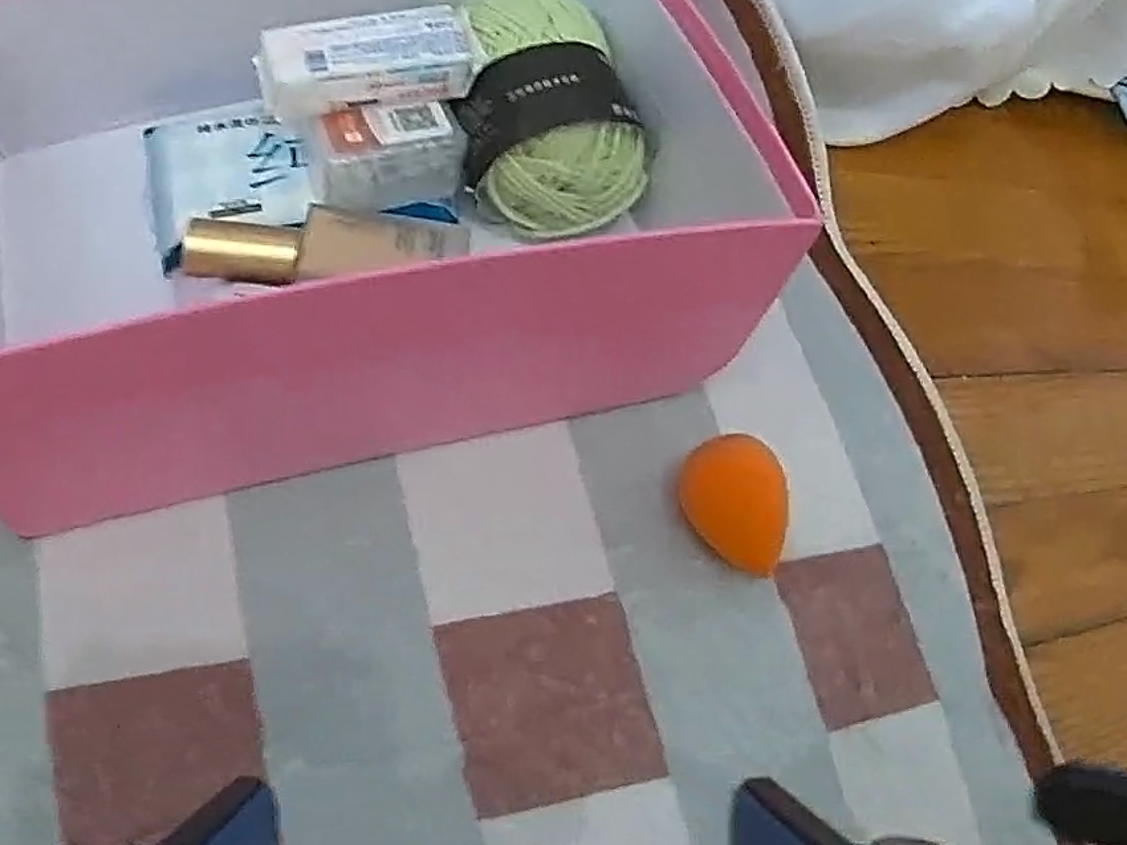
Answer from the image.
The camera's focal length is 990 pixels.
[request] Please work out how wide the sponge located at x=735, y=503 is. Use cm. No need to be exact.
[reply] 4 cm
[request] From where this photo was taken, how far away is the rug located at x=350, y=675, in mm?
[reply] 324 mm
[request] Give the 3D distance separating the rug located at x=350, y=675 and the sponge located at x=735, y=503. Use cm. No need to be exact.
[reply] 15 cm
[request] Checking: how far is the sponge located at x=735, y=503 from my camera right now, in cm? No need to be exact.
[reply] 34 cm
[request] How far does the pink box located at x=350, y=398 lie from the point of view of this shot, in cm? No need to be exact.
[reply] 31 cm
